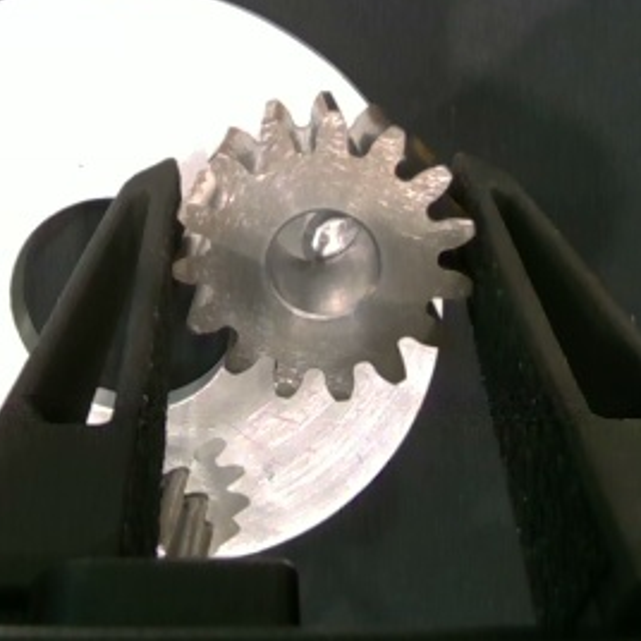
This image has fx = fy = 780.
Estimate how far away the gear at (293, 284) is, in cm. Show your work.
Actual size ≈ 4.1 cm
Opposite edges: (230, 369), (404, 137)
Apparent size = sqrt((404 - 230)^2 + (369 - 137)^2) = 290 px
Distance = focal length * actual size / apparent size = 780 * 4.1 / 290 = 11.0 cm
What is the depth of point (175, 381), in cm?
17.8
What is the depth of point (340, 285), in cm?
11.0
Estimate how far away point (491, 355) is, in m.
0.098
